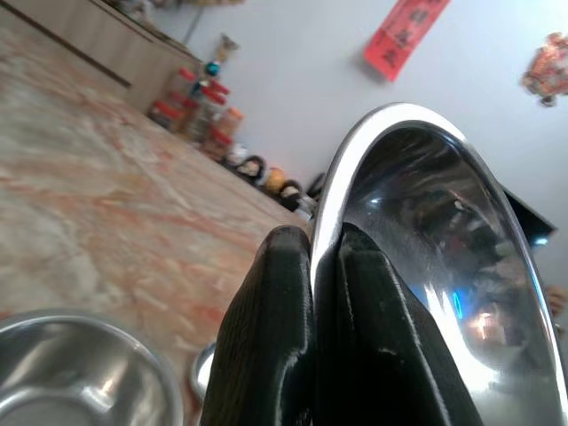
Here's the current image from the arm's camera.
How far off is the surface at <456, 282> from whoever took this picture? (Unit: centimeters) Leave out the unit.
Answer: 19.5
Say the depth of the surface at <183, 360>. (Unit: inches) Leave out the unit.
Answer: 12.4
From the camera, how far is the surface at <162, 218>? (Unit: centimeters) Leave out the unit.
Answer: 51.3
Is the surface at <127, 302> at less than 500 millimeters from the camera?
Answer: yep
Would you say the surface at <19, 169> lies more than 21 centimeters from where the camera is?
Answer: yep
